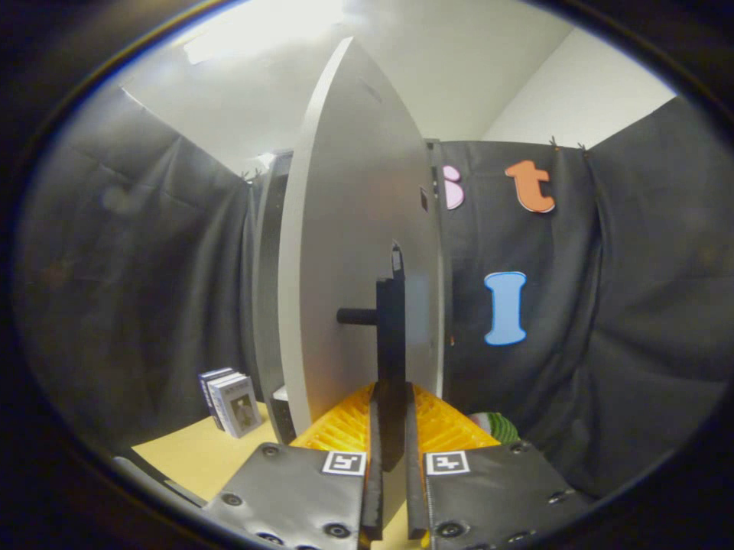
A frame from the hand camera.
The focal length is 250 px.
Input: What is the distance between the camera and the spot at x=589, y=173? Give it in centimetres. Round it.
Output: 64 cm.
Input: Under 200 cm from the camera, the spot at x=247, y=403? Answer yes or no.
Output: Yes.
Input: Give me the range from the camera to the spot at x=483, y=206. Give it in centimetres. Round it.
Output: 82 cm.
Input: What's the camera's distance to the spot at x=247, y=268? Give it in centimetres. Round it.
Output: 106 cm.
